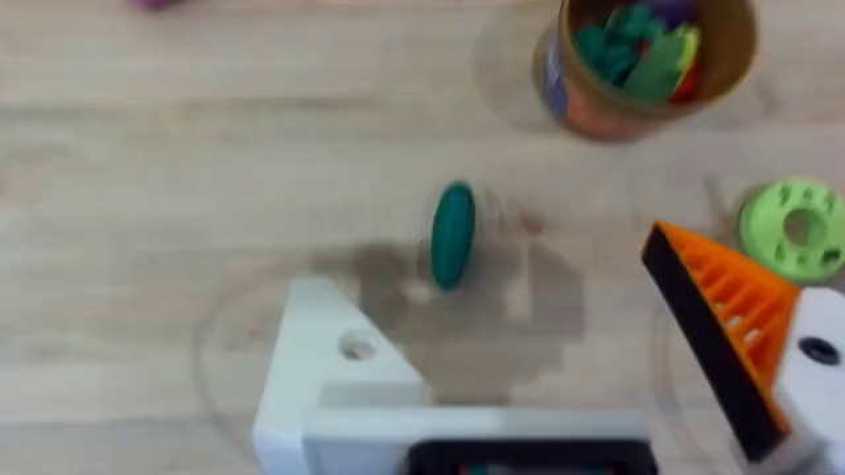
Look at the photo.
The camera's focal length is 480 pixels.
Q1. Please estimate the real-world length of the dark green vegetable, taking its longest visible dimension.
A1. 88 millimeters

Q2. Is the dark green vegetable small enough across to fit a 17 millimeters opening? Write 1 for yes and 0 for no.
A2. 0

